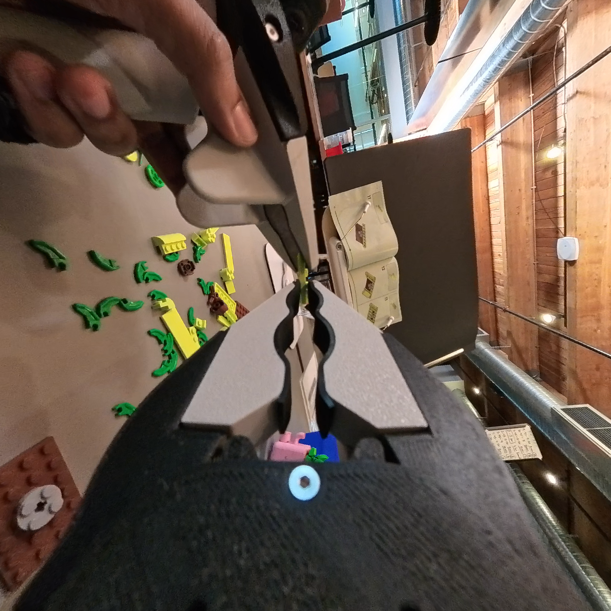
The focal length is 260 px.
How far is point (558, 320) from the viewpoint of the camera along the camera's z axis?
3.493 m

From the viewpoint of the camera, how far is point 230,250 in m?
0.345

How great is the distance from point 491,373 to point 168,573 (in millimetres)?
5130

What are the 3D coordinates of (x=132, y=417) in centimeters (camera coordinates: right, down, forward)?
(-4.4, 2.9, 6.6)

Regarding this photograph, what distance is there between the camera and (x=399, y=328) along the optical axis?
0.536 metres

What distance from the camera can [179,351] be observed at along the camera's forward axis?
0.226 m

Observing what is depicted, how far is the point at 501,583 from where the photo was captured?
39 mm

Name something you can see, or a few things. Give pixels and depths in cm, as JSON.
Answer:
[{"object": "open instruction booklet", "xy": [367, 251], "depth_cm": 44.5}, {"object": "brown plate", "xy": [33, 479], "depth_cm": 11.7}]

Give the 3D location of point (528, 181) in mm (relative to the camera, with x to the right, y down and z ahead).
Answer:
(3153, -1756, 3631)

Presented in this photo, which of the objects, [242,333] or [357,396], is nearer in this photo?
[357,396]

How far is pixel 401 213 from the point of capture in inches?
18.35

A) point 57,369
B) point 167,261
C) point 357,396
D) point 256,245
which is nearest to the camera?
point 357,396

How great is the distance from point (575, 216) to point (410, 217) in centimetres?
341.5

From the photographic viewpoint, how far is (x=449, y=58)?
11.230 feet

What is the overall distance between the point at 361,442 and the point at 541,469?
6.363 meters

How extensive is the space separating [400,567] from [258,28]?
0.538ft

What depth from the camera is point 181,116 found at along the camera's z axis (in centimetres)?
12.1

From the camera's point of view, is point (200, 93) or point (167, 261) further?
point (167, 261)
